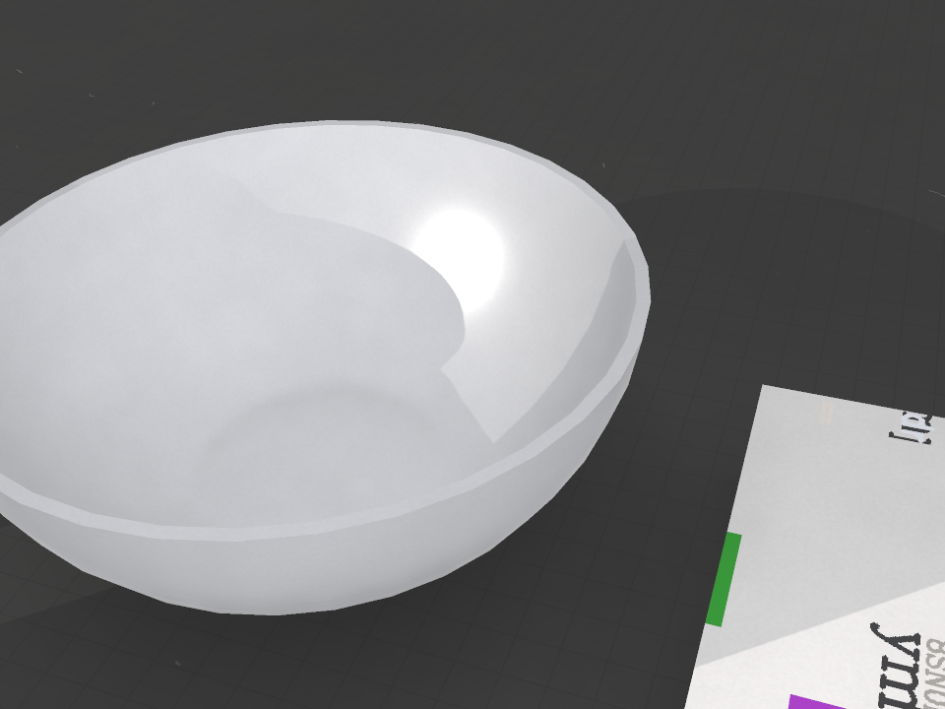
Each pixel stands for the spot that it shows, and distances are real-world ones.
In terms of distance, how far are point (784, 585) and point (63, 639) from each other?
154mm

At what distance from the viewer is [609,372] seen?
218 millimetres

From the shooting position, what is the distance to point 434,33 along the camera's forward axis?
0.52 m

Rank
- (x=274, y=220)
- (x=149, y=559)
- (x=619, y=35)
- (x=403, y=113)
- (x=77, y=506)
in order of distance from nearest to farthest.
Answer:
(x=149, y=559) < (x=77, y=506) < (x=274, y=220) < (x=403, y=113) < (x=619, y=35)

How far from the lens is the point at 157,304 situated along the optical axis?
0.995 feet

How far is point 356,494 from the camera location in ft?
0.90

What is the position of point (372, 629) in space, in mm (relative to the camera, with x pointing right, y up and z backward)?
(-22, -60, -245)

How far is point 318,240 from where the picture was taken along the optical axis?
0.32 meters

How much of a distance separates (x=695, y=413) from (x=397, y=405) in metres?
0.08

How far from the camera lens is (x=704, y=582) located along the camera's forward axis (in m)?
0.25

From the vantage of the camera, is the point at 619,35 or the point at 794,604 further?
the point at 619,35

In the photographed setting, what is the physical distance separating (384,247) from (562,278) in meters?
0.06

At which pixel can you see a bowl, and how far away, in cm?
(307, 359), 31.3 cm

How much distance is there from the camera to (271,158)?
31.1 centimetres

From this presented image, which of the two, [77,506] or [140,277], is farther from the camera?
[140,277]

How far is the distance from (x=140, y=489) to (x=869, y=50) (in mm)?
367

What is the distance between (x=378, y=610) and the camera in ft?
0.82

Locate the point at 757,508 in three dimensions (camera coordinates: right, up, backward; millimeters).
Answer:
(59, -32, -231)
